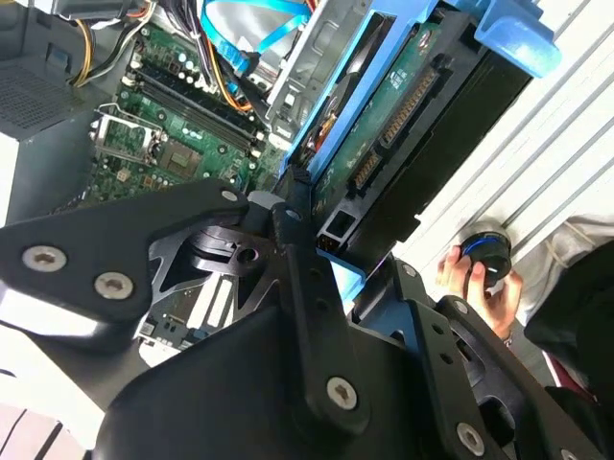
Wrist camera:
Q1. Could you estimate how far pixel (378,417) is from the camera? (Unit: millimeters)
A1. Maybe 70 millimeters.

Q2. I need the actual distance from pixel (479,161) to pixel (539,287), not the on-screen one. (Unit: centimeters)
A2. That's roughly 47.9 centimeters.

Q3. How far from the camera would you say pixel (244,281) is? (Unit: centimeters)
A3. About 11.1 centimeters.

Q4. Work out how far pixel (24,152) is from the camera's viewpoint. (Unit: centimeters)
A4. Maybe 31.0 centimeters.

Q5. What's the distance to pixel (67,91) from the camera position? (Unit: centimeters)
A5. The camera is 38.5 centimeters from pixel (67,91).

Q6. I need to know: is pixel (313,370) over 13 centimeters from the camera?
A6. no

